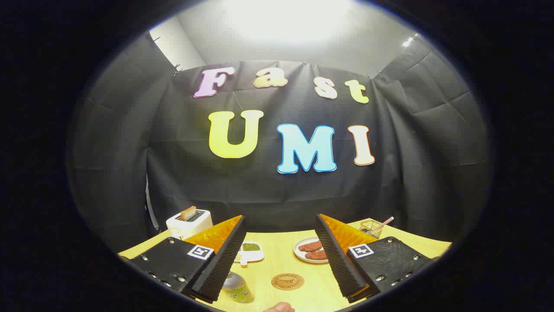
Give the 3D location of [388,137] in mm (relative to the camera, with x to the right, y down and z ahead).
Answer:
(775, -203, 803)

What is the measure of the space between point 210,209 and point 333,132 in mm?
839

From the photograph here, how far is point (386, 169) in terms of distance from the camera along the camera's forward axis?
77.5 cm

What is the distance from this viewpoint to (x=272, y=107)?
29.50 inches

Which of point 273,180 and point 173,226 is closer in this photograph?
point 173,226

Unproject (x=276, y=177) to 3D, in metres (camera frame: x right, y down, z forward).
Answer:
(-0.024, 0.088, 0.705)

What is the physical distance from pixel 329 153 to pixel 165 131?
3.370ft

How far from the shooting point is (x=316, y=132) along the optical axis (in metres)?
0.748

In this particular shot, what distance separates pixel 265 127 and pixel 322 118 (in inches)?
13.13

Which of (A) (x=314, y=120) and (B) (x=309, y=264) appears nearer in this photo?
(B) (x=309, y=264)

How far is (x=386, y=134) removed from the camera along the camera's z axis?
80.3 centimetres

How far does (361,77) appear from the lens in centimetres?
87.6

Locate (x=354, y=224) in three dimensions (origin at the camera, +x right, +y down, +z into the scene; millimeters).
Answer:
(405, 400, 645)

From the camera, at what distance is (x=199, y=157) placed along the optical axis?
0.681 m

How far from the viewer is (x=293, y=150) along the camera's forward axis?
723 mm

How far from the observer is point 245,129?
722 mm

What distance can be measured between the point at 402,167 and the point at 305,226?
2.649 ft

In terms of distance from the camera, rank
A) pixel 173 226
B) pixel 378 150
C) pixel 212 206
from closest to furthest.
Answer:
pixel 173 226, pixel 212 206, pixel 378 150

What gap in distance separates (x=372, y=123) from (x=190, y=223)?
1.186 metres

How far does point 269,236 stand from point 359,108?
3.433ft

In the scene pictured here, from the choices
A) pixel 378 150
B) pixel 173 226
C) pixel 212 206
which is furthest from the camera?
pixel 378 150

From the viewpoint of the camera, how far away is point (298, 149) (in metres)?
0.726

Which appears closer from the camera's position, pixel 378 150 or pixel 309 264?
pixel 309 264
